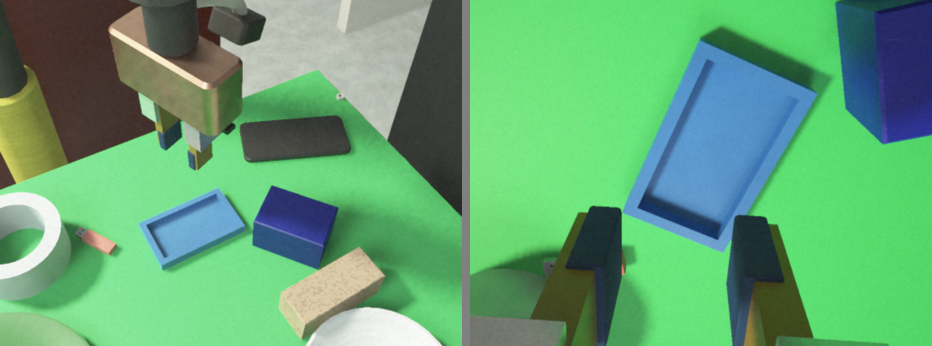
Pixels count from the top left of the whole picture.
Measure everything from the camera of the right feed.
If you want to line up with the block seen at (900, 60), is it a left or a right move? I'm going with right.
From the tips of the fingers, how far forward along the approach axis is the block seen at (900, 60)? Approximately 6.3 cm.
